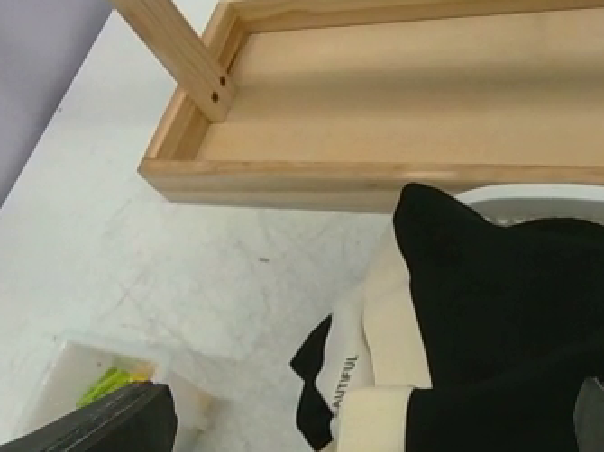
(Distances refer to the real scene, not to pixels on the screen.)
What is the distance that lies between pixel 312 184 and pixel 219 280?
5.05 inches

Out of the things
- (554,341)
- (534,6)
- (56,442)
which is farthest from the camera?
(534,6)

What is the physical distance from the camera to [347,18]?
756mm

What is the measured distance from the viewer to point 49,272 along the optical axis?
0.775 meters

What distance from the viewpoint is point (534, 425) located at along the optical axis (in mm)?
313

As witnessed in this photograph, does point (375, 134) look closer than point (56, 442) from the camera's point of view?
No

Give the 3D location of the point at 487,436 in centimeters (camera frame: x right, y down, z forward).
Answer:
(8.7, 9.8, 31.8)

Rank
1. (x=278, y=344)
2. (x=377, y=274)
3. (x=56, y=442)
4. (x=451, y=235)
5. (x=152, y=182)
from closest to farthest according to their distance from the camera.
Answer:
(x=56, y=442) < (x=451, y=235) < (x=377, y=274) < (x=278, y=344) < (x=152, y=182)

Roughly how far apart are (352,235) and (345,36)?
0.798ft

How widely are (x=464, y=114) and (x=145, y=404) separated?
540mm

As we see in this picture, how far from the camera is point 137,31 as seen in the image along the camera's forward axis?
682mm

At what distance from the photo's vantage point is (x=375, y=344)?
1.362 feet

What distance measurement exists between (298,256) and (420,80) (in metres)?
0.205

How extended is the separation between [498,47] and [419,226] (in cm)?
28.5

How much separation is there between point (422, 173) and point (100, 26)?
61.6 centimetres

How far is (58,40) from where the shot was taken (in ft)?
3.120

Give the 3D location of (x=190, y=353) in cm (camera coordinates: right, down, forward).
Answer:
(-9.8, 11.4, 63.2)

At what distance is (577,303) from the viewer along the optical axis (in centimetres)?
35.4

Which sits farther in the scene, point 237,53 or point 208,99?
point 237,53

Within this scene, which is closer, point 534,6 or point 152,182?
point 534,6

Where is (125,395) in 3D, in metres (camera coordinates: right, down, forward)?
(-0.033, 0.032, 0.133)

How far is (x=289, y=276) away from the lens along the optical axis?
629 mm

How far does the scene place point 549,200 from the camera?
0.457m
